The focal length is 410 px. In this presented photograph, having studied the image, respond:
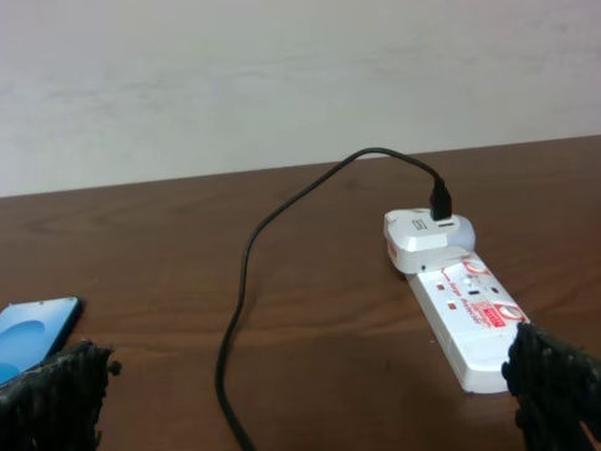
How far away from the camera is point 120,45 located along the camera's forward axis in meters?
0.52

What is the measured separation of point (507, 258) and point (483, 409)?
0.17 metres

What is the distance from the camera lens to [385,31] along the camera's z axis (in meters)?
0.53

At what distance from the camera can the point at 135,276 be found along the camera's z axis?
0.41 metres

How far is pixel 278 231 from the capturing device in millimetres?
458

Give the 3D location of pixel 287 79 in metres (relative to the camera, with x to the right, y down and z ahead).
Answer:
(-0.018, -0.198, 0.551)

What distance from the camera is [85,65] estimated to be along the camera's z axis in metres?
0.53

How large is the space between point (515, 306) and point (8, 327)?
415mm

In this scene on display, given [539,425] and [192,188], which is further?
[192,188]

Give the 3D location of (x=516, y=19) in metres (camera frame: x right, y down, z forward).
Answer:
(0.282, -0.269, 0.529)

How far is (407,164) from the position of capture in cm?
57.9

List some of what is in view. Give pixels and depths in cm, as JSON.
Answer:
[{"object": "charger", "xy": [242, 288], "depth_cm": 35.8}, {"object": "socket", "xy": [466, 315], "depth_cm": 29.3}]

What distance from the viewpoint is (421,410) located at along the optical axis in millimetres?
263

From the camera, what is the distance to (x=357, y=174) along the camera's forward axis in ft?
1.85

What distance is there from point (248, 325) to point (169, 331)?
67 millimetres

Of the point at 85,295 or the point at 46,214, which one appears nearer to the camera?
the point at 85,295

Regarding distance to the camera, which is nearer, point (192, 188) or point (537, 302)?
point (537, 302)

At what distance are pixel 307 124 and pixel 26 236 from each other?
39.5 centimetres
